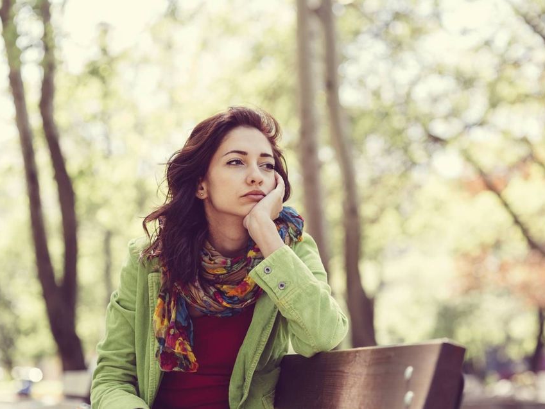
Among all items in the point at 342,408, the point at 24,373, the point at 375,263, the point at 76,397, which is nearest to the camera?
the point at 342,408

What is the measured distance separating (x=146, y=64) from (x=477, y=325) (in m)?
31.6

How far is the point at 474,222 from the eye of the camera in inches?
986

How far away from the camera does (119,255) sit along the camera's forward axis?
32725 millimetres

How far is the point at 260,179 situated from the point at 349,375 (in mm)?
868

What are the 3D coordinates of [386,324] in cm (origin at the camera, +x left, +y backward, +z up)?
(-611, -4874, -642)

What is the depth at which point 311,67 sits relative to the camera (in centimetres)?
1122

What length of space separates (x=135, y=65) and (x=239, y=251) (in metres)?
13.6

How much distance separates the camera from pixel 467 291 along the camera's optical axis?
28993 mm

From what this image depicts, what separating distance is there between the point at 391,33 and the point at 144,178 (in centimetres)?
838

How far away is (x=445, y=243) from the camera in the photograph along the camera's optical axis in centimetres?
2931

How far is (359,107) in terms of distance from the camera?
18.4 meters

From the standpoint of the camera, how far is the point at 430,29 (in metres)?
16.8

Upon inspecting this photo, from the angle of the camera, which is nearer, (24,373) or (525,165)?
(525,165)

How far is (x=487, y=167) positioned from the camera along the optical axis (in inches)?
779

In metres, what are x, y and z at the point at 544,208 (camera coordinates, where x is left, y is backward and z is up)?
(-6.13, -20.52, -0.09)

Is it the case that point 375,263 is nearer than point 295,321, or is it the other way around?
point 295,321

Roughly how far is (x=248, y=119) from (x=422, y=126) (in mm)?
15053

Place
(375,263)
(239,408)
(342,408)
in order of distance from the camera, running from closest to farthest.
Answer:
(342,408), (239,408), (375,263)

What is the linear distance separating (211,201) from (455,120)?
15492 mm

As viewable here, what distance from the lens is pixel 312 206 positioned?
10.8 m

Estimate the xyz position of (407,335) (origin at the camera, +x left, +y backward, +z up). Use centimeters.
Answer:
(-710, -4799, -690)

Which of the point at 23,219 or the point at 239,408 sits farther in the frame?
the point at 23,219
